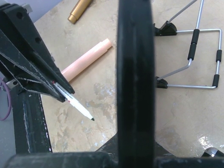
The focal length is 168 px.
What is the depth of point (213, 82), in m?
0.340
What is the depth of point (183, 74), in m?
0.375
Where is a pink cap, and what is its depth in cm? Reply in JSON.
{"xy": [87, 60], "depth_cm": 47.1}
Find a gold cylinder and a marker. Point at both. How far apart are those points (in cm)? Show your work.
Gold cylinder: at (79, 9), depth ~ 59.2 cm
Marker: at (79, 106), depth ~ 22.2 cm
Gap across the image ~ 36.6 cm
Depth gap = 59.2 - 22.2 = 37.0 cm
Total distance = sqrt(gap across the image**2 + depth gap**2) = sqrt(36.6**2 + 37.0**2) = 52.0 cm
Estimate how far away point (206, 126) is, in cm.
31.9
